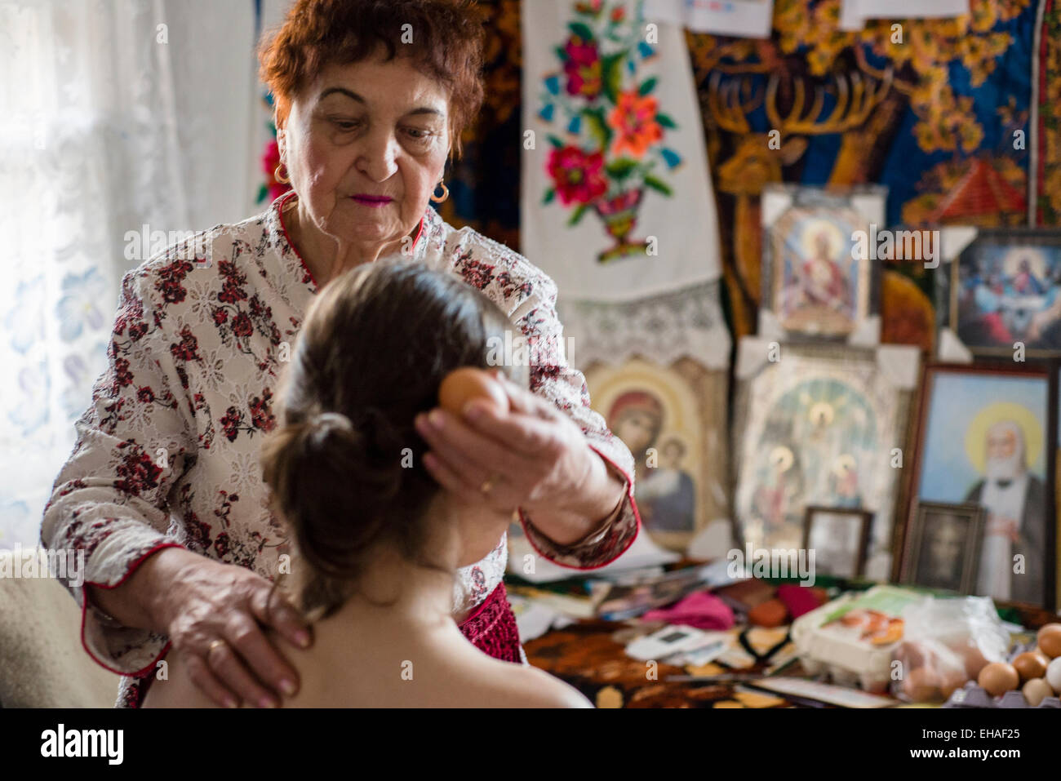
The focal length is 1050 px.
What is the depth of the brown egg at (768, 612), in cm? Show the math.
Edge pixels: (747, 614), (788, 614)
True size ≈ 9.9 cm
Size in the image = 788 − 747 = 41 px
Depth = focal length × true size / size in the image = 1050 × 9.9 / 41 = 253.5 cm
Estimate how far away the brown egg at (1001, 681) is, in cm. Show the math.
Edge pixels: (976, 681), (1020, 681)
True size ≈ 8.4 cm
Size in the image = 1020 − 976 = 44 px
Depth = focal length × true size / size in the image = 1050 × 8.4 / 44 = 200.5 cm
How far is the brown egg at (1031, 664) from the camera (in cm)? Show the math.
Edge pixels: (1012, 660), (1050, 660)
True size ≈ 7.4 cm
Size in the image = 1050 − 1012 = 38 px
Depth = focal length × true size / size in the image = 1050 × 7.4 / 38 = 204.5 cm
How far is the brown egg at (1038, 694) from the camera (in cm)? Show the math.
Edge pixels: (1024, 697), (1051, 687)
True size ≈ 5.5 cm
Size in the image = √((1051 − 1024)² + (697 − 687)²) = 29 px
Depth = focal length × true size / size in the image = 1050 × 5.5 / 29 = 199.1 cm
